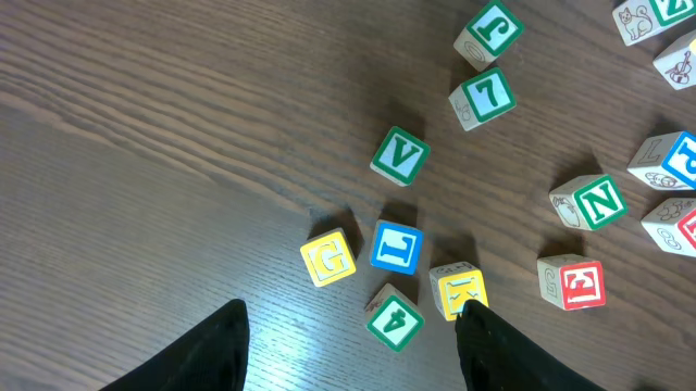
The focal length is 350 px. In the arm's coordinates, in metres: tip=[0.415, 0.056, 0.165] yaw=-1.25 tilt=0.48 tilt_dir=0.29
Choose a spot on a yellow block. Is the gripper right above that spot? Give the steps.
Yellow block: at (327, 255)
Where the gripper would land: (345, 252)
Offset right in the picture ≈ -0.012 m
Offset up in the picture ≈ -0.002 m
Picture right, in the arm's axes = (cos(yaw), sin(yaw)) = (cos(-1.25), sin(-1.25)) = (0.315, -0.949)
Picture up, in the arm's axes = (-sin(yaw), cos(yaw)) = (0.949, 0.315)
Move = offset right × picture right + offset up × picture up = -0.012 × (0.315, -0.949) + (-0.002) × (0.949, 0.315) = (-0.006, 0.011) m
New position = tip + move = (0.415, 0.056) + (-0.006, 0.011) = (0.409, 0.067) m
Length of the move = √((-0.006)² + 0.011²) = 0.013 m
Lined up (within 0.02 m)? 0.013 < 0.02, so yes
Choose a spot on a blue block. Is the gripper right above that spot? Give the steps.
Blue block: at (397, 243)
Where the gripper would land: (345, 252)
Offset right in the picture ≈ 0.035 m
Offset up in the picture ≈ 0.006 m
Picture right, in the arm's axes = (cos(yaw), sin(yaw)) = (cos(-1.25), sin(-1.25)) = (0.315, -0.949)
Picture up, in the arm's axes = (-sin(yaw), cos(yaw)) = (0.949, 0.315)
Move = offset right × picture right + offset up × picture up = 0.035 × (0.315, -0.949) + 0.006 × (0.949, 0.315) = (0.017, -0.031) m
New position = tip + move = (0.415, 0.056) + (0.017, -0.031) = (0.432, 0.025) m
Length of the move = √(0.017² + (-0.031)²) = 0.035 m
Lined up (within 0.02 m)? 0.035 ≥ 0.02, so no
